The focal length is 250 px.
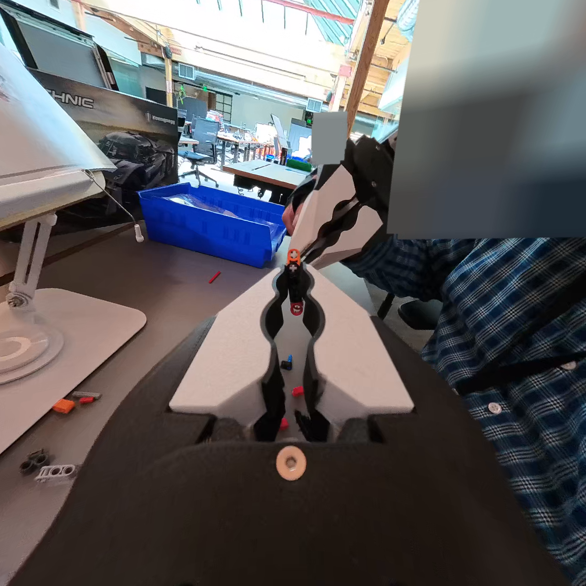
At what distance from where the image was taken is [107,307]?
0.345m

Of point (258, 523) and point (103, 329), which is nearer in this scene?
point (258, 523)

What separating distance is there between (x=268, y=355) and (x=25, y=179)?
27.2cm

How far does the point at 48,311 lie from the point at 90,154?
0.206 metres

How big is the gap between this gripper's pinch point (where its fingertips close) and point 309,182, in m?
0.109

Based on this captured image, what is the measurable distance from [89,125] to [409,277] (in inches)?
25.05

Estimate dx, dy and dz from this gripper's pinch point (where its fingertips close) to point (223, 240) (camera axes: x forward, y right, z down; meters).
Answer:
(0.373, -0.148, -0.097)

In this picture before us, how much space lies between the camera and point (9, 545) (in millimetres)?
155

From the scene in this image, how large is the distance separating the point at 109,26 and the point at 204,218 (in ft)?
24.834

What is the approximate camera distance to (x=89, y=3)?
435.7cm

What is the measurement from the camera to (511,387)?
0.226 metres

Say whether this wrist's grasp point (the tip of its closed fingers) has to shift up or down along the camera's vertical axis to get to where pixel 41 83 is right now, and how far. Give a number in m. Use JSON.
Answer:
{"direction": "up", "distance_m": 0.314}

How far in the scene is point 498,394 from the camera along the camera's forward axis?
23.5 cm

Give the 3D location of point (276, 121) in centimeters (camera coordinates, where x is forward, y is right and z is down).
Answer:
(298.2, -20.5, -207.9)

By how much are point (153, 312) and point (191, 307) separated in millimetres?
53

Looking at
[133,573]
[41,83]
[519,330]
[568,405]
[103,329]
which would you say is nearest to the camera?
[133,573]

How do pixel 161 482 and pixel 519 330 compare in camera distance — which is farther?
pixel 519 330

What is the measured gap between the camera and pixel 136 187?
591 millimetres

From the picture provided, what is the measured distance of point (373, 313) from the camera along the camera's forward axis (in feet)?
1.620

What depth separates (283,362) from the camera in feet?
1.056

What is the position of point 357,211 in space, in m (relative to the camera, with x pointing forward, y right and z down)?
(0.205, 0.053, -0.067)

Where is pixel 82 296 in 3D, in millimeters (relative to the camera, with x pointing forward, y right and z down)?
(350, -300, 5)

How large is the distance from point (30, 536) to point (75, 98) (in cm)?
60.6

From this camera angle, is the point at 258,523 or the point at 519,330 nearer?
the point at 258,523

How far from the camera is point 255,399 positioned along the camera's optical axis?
0.069m

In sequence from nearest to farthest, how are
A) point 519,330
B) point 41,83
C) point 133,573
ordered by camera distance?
point 133,573 → point 519,330 → point 41,83

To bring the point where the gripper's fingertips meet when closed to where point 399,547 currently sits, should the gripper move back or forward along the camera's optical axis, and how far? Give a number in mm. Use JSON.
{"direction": "back", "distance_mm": 112}
